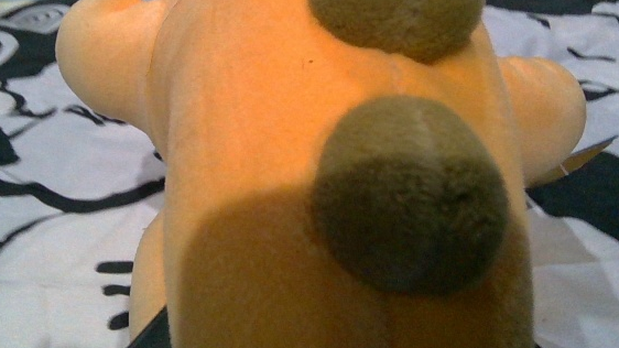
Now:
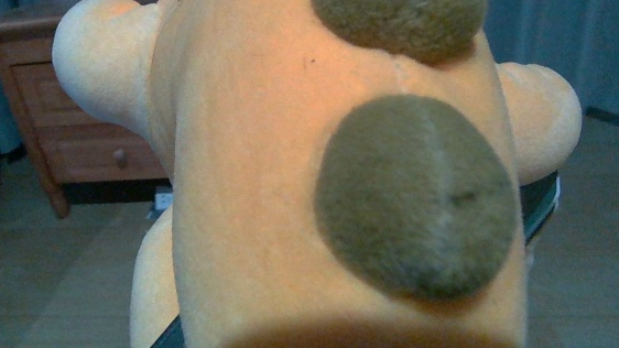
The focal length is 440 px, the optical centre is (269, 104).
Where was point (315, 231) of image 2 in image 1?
moved
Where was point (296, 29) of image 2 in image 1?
moved
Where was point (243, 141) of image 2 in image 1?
moved
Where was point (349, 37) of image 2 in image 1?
moved
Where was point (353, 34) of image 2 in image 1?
moved
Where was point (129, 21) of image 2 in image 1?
moved
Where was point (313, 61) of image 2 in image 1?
moved
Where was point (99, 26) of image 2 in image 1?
moved
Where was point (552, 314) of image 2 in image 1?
out of view
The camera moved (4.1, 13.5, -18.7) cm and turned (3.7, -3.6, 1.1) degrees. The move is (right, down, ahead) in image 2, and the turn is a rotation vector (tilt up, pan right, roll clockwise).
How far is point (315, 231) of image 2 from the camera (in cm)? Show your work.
Match in image 1: it moved, so can't triangulate
Depth ≈ 5.2 cm
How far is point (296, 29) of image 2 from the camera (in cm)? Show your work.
Match in image 1: it moved, so can't triangulate
Depth ≈ 6.4 cm
